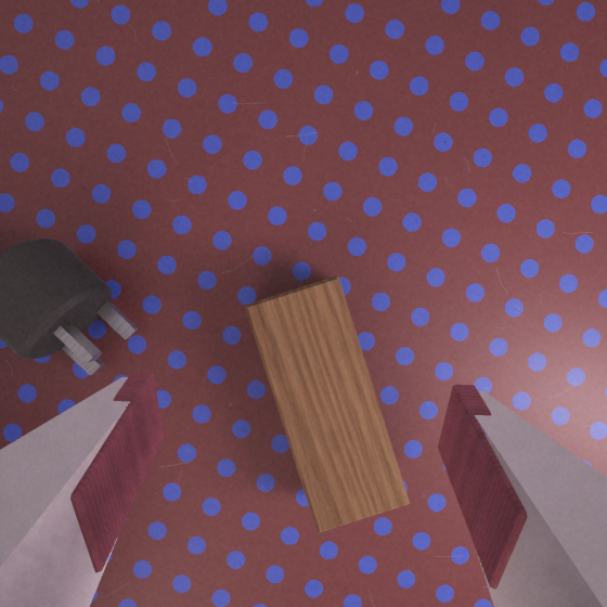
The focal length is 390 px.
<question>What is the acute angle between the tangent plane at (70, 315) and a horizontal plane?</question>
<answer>89 degrees</answer>
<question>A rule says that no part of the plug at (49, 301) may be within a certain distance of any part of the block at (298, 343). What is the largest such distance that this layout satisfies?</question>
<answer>52 mm</answer>
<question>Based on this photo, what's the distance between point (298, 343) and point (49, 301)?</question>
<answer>94 mm</answer>
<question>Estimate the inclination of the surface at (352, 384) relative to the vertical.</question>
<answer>90 degrees</answer>
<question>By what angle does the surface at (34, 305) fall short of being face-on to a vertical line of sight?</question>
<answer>2 degrees</answer>
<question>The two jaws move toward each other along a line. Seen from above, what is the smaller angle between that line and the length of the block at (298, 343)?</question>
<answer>70 degrees</answer>
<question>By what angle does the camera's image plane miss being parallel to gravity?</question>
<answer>88 degrees</answer>
